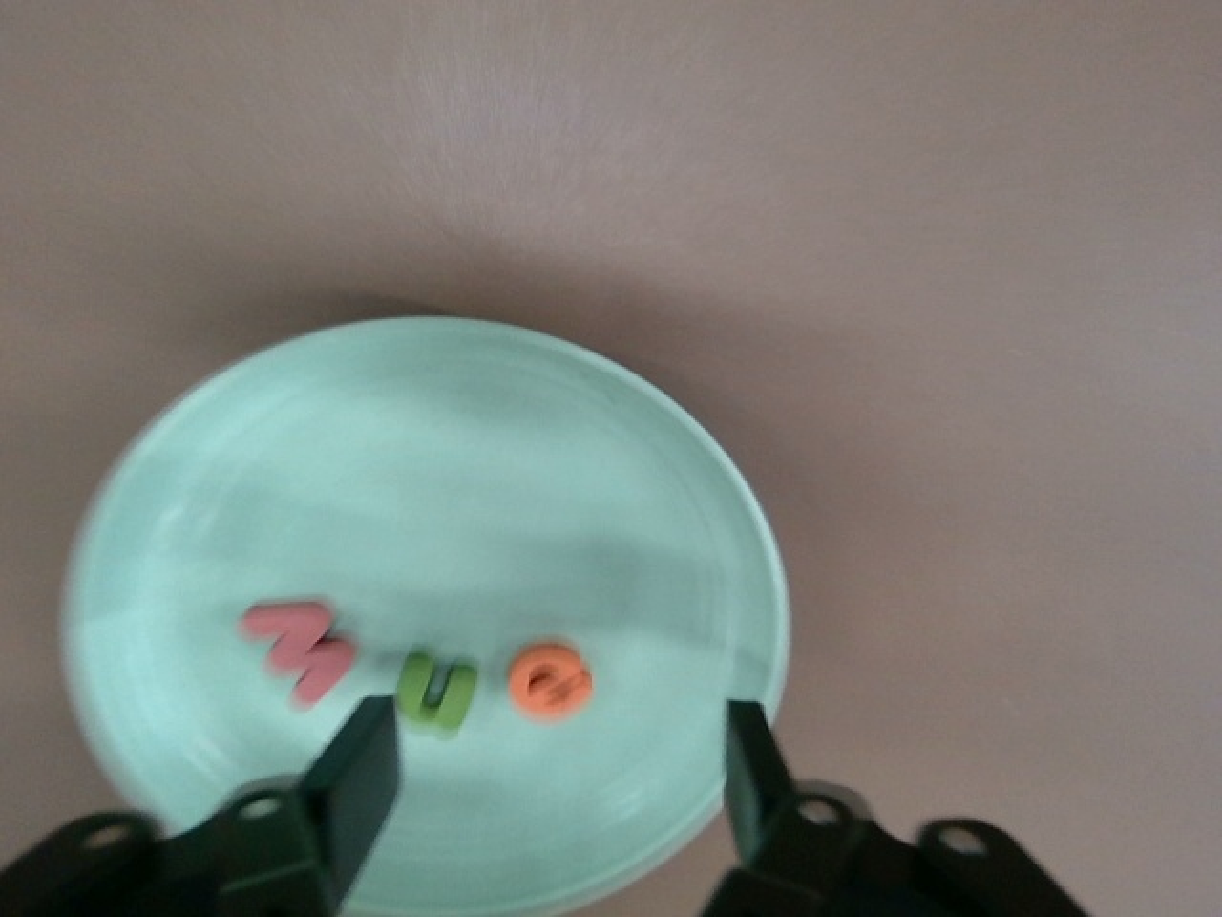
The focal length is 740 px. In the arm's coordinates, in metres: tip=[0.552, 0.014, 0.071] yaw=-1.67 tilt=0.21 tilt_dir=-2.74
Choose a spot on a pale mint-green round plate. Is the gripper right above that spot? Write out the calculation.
Pale mint-green round plate: at (478, 486)
Spot straight below the gripper: (555, 585)
Gap right in the picture ≈ -0.021 m
Gap up in the picture ≈ 0.034 m
Picture right, in the arm's axes = (cos(yaw), sin(yaw)) = (cos(-1.67), sin(-1.67)) = (-0.099, -0.995)
Picture up, in the arm's axes = (-sin(yaw), cos(yaw)) = (0.995, -0.099)
Move = gap right × picture right + gap up × picture up = -0.021 × (-0.099, -0.995) + 0.034 × (0.995, -0.099) = (0.036, 0.018) m
New position = tip + move = (0.552, 0.014) + (0.036, 0.018) = (0.588, 0.032) m
Distance to move = √(0.036² + 0.018²) = 0.040 m
Lined up (within 0.02 m)? 0.040 ≥ 0.02, so no
